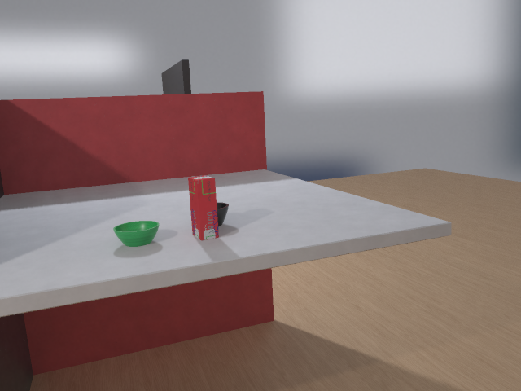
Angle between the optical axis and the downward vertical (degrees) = 79
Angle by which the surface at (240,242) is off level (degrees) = 0
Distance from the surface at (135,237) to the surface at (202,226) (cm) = 13.0
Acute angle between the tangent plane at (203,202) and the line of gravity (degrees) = 0
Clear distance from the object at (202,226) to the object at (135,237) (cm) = 6.7
